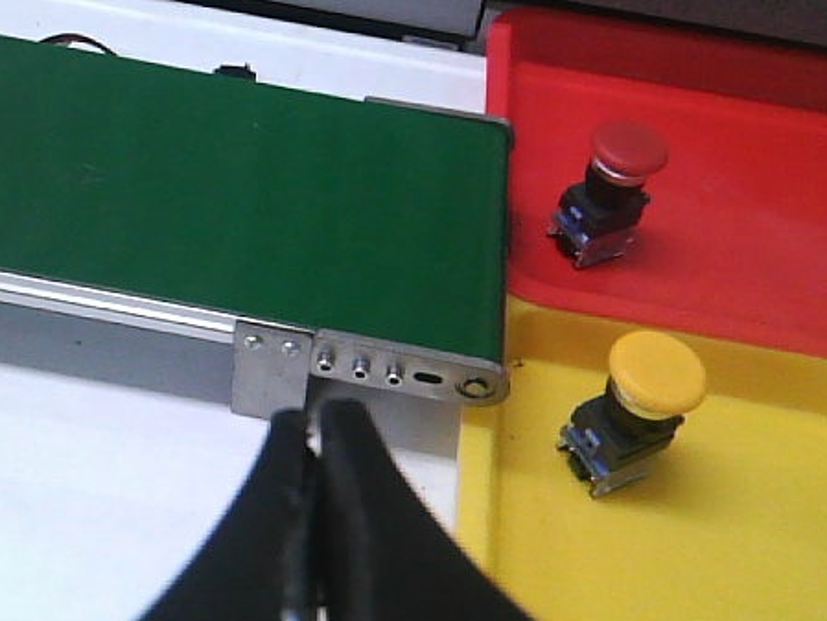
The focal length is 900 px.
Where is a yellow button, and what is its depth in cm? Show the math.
Location: (658, 374)
Endpoints: (610, 374), (704, 374)
Apparent span = 704 - 610 = 94 px
Actual span ≈ 3.6 cm
Depth = focal length × actual span / apparent span = 900 × 3.6 / 94 = 34.5 cm
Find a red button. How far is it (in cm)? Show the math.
Location: (625, 148)
Endpoints: (591, 140), (666, 158)
Apparent span = √((666 - 591)² + (158 - 140)²) = 77 px
Actual span ≈ 3.6 cm
Depth = focal length × actual span / apparent span = 900 × 3.6 / 77 = 42.1 cm
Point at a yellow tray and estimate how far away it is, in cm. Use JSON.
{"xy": [745, 568], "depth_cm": 38.4}
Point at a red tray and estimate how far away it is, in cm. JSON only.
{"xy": [772, 231], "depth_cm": 52.2}
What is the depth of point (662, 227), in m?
0.517
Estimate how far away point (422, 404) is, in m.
0.429
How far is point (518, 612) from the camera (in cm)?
7.0
